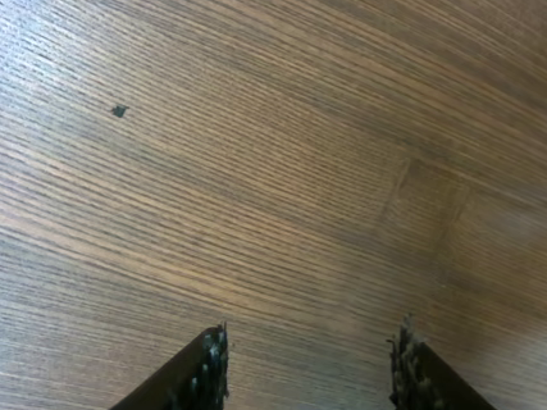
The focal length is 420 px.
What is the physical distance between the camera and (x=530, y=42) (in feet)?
0.631

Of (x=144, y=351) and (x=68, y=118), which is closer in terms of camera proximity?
(x=68, y=118)

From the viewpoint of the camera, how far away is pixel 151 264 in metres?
0.186

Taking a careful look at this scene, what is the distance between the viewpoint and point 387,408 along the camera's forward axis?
218 mm

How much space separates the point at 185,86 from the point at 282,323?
0.116m

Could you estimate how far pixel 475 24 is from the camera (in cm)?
18.7

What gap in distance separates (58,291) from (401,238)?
155 millimetres

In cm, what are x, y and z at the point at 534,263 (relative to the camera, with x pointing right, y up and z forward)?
(14.4, -3.2, 21.5)

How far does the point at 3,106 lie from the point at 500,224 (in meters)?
0.230

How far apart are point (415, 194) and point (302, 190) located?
0.186 ft

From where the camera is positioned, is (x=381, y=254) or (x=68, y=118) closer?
(x=68, y=118)

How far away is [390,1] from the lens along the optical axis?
0.180 metres

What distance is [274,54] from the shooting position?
17.7 cm

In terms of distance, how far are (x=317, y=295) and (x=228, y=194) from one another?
0.065 meters

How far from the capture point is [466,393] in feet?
0.206

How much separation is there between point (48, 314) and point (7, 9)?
0.120 metres

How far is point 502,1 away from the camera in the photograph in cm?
18.7

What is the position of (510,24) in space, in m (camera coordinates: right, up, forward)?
(0.115, 0.087, 0.189)

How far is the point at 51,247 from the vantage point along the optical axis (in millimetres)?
179

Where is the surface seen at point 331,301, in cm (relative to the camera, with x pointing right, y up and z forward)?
(2.8, -4.7, 20.2)
